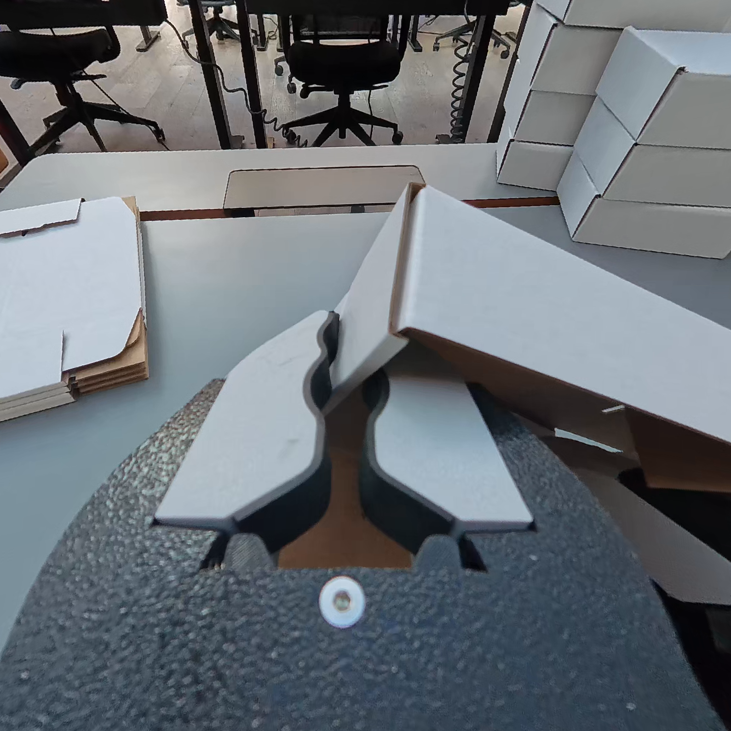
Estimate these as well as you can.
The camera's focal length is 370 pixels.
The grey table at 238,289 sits 34 cm from the camera.
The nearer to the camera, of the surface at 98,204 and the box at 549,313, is the box at 549,313.
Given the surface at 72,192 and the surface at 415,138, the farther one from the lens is the surface at 415,138.
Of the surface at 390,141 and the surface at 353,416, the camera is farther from the surface at 390,141.
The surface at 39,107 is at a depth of 221 cm.
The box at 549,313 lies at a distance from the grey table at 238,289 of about 31 cm.
